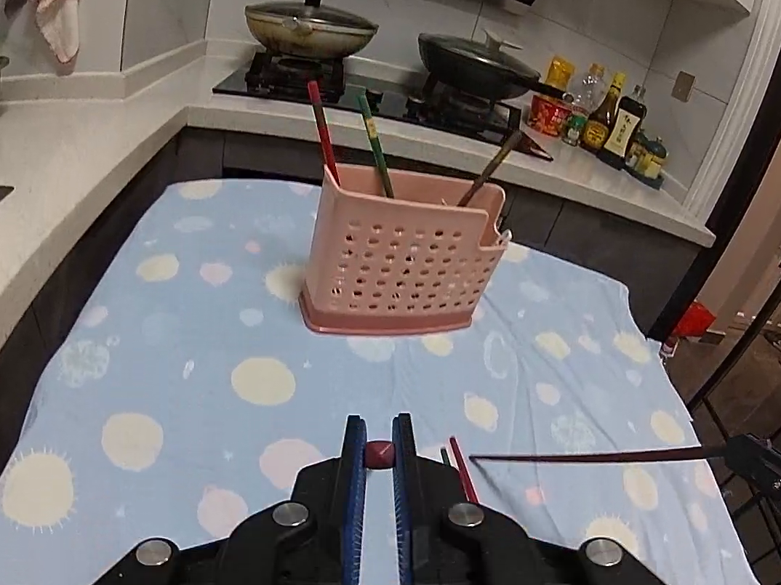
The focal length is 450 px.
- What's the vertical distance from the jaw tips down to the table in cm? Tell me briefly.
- The tips are 18.2 centimeters up.
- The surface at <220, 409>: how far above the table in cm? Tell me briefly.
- Its height is 0.0 centimeters.
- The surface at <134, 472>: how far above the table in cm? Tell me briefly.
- It's 0.0 centimeters up.
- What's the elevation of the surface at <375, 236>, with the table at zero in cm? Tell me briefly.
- Its height is 10.6 centimeters.
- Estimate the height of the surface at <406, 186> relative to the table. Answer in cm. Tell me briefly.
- Its height is 12.8 centimeters.
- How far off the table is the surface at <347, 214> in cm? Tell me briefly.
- It's 12.4 centimeters up.
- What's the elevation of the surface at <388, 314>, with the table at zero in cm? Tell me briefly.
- It's 2.2 centimeters up.
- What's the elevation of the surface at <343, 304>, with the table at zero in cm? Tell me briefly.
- Its height is 3.1 centimeters.
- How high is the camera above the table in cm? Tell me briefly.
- The camera is at 28.9 centimeters.
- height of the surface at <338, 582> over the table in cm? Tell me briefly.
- Its height is 21.5 centimeters.
